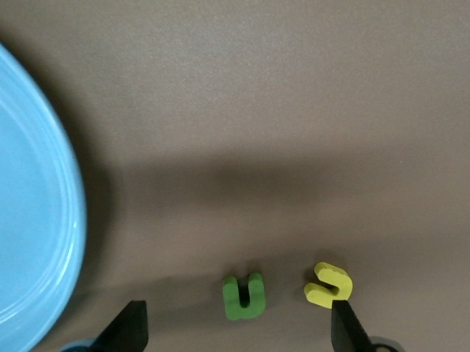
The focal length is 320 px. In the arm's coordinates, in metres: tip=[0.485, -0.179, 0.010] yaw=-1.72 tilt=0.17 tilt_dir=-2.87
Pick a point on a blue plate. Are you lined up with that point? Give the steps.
Blue plate: at (41, 208)
Going straight down, the gripper lands at: (239, 294)
Error right in the picture: about -0.097 m
Error up in the picture: about 0.054 m
Picture right, in the arm's axes = (cos(yaw), sin(yaw)) = (cos(-1.72), sin(-1.72)) = (-0.149, -0.989)
Picture up, in the arm's axes = (-sin(yaw), cos(yaw)) = (0.989, -0.149)
Move = error right * picture right + error up * picture up = -0.097 * (-0.149, -0.989) + 0.054 * (0.989, -0.149) = (0.068, 0.088) m
Goal = tip + move = (0.485, -0.179) + (0.068, 0.088) = (0.553, -0.091) m
Distance to move = sqrt(0.068^2 + 0.088^2) = 0.111 m
Lined up (within 0.02 m)? 0.111 >= 0.02, so no
